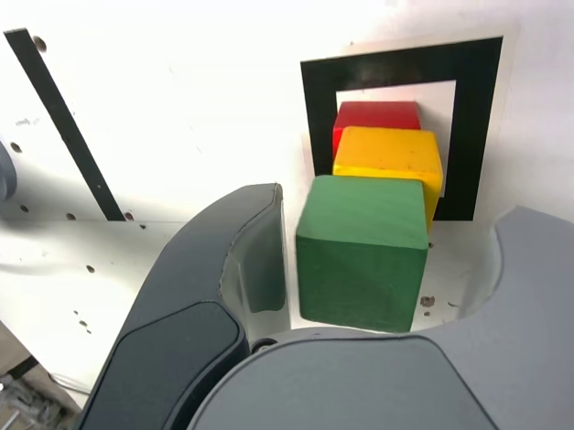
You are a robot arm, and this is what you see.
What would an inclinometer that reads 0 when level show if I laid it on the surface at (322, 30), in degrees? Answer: About 0°
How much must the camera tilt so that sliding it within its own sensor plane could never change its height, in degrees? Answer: About 38°
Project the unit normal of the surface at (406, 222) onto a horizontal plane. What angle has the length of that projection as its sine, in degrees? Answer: About 87°
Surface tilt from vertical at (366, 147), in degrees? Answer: About 1°
